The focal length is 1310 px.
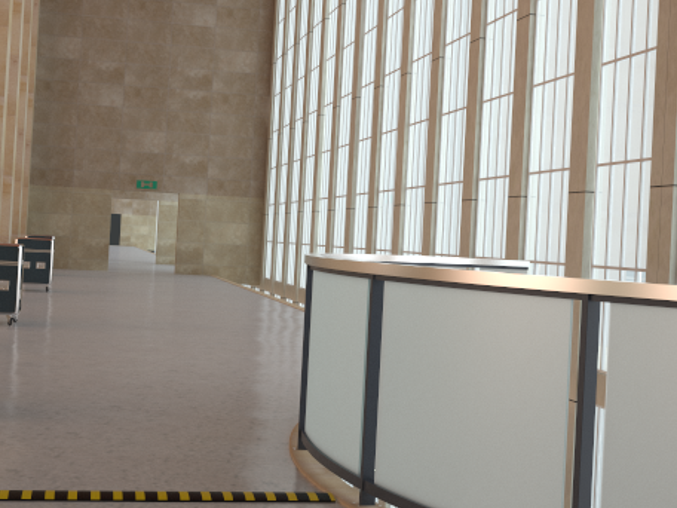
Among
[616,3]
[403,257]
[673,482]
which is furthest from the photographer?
[616,3]

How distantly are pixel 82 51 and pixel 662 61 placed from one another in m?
44.3

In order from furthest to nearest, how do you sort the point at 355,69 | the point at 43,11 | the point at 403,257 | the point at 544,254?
the point at 43,11 > the point at 355,69 > the point at 544,254 > the point at 403,257

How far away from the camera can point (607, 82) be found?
842 inches

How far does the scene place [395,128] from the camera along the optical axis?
36.3 meters

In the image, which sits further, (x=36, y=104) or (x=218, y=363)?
(x=36, y=104)

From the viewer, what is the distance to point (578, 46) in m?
22.4

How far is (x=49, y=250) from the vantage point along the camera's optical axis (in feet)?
125

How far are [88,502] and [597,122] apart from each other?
14416mm

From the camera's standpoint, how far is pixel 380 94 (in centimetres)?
3789

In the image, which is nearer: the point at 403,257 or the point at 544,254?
the point at 403,257

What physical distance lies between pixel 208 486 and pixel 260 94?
5206cm

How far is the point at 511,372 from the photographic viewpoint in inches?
311

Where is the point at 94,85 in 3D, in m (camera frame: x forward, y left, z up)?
(59.82, 11.05, 7.65)

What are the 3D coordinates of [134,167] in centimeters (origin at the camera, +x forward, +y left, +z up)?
(6022, 929, 397)

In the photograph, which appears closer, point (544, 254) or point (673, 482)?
point (673, 482)

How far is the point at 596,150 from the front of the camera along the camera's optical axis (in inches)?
857

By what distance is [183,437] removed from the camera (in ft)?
40.8

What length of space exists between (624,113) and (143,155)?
138 feet

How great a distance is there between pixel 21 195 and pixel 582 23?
34.7 meters

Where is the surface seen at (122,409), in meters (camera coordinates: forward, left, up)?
(14.18, 2.30, -1.65)

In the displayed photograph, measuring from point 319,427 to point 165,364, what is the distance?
867 cm

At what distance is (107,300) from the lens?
35.3 meters
